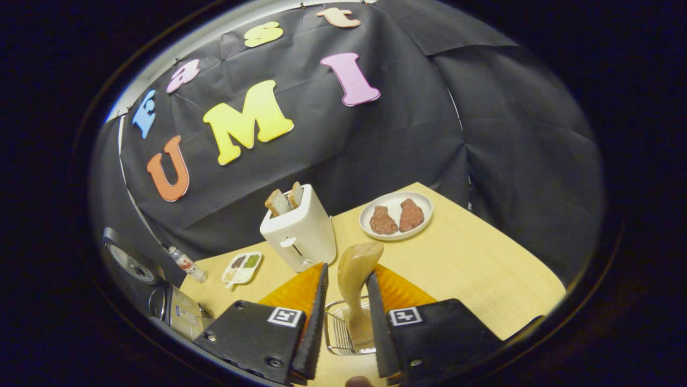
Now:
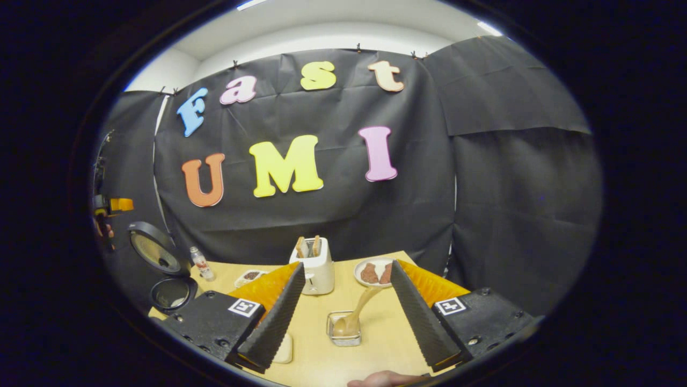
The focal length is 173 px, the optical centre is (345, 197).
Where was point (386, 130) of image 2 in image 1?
[353, 55]
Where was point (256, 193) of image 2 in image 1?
[221, 161]
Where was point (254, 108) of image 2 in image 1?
[200, 81]
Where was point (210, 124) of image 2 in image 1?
[161, 115]
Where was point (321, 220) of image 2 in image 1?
[303, 166]
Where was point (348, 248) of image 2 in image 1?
[345, 193]
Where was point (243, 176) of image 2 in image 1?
[204, 148]
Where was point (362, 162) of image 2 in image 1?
[333, 89]
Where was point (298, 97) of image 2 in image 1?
[245, 55]
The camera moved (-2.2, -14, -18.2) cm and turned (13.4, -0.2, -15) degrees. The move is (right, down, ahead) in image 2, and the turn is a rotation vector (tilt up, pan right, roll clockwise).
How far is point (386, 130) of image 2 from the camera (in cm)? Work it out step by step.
Match in image 1: (353, 55)
Lens distortion: too large to triangulate
Depth by eye ≈ 84.0 cm
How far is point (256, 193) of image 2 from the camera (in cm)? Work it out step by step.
Match in image 1: (221, 161)
Lens distortion: too large to triangulate
Depth by eye ≈ 79.9 cm
